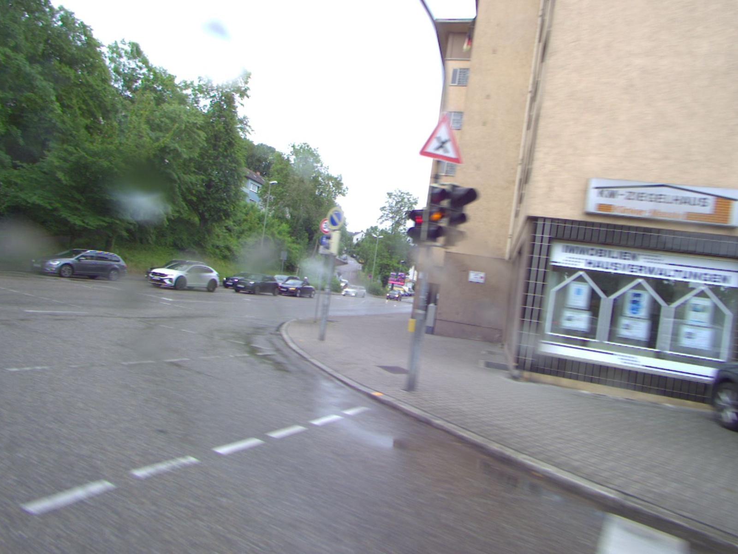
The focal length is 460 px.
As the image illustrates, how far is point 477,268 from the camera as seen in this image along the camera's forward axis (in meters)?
18.5

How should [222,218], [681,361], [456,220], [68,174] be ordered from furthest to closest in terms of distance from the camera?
[222,218] > [68,174] > [681,361] > [456,220]

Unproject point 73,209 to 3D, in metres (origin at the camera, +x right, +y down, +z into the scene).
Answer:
(-18.61, -4.05, 28.99)

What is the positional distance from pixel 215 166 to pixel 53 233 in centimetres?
1390

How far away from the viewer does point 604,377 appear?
8.83 metres

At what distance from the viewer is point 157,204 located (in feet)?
113

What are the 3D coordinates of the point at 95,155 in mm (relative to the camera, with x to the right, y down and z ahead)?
(-16557, -7037, 27994)

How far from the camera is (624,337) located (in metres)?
8.93

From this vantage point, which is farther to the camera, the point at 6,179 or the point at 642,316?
the point at 6,179

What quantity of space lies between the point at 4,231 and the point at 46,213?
12.9ft

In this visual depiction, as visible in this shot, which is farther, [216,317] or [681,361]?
[216,317]

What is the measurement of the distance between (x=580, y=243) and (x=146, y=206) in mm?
32766

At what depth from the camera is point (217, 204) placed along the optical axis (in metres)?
41.9

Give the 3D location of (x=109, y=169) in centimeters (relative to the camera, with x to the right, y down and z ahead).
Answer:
(-1559, -620, 2769)

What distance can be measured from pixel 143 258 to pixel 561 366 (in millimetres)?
33805

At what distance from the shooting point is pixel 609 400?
336 inches

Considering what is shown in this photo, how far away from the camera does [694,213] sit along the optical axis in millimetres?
8353

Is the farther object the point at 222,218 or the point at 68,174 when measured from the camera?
the point at 222,218

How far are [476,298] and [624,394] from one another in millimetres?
9835

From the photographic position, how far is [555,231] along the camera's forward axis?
9113 mm

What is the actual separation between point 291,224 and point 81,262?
161 feet

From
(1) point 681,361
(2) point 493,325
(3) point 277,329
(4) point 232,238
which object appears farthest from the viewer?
(4) point 232,238

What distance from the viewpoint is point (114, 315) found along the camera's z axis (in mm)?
12234
